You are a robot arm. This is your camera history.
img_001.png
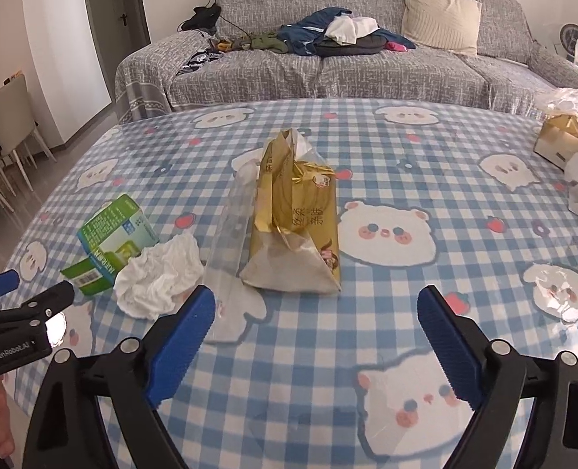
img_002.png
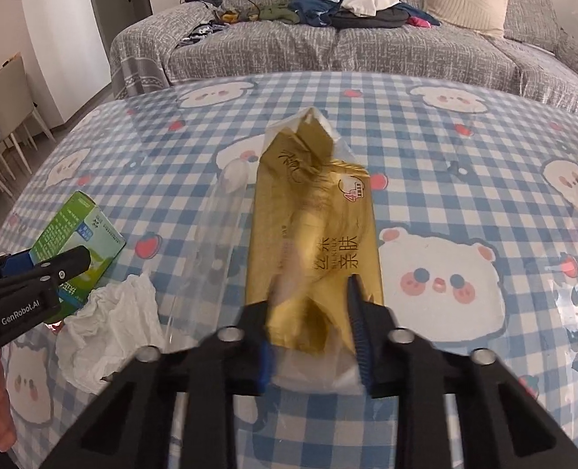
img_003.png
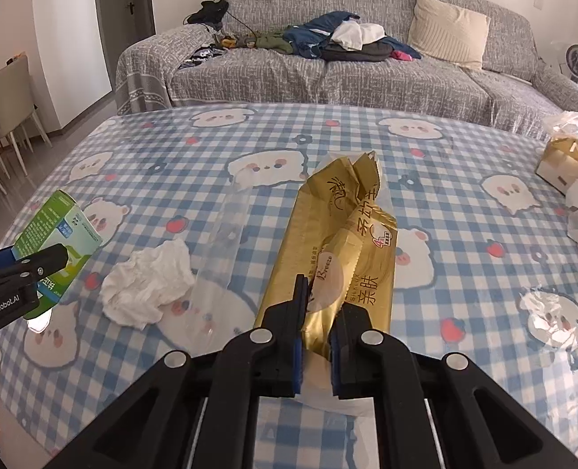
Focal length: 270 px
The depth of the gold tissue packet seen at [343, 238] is 11.7cm.
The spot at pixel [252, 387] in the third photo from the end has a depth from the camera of 17.6cm.
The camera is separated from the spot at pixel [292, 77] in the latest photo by 85.4cm.
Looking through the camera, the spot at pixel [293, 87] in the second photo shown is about 33.1cm away.
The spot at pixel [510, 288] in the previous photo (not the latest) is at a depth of 13.8cm.
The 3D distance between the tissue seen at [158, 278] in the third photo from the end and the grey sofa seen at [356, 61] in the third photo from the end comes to 97.2cm.
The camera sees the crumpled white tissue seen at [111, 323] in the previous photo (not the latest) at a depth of 14.9cm.
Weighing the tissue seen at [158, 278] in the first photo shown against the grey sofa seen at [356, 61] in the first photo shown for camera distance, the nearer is the tissue.
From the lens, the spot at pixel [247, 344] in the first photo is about 19.9cm away.
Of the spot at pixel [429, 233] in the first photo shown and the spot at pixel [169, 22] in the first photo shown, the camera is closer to the spot at pixel [429, 233] in the first photo shown.
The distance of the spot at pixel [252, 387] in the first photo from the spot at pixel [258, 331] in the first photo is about 4.5cm.
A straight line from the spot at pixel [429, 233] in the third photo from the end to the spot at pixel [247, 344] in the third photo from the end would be 19.5cm long.
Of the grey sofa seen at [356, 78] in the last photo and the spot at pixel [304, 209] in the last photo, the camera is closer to the spot at pixel [304, 209] in the last photo.
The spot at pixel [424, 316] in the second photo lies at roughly 14.3cm from the camera.
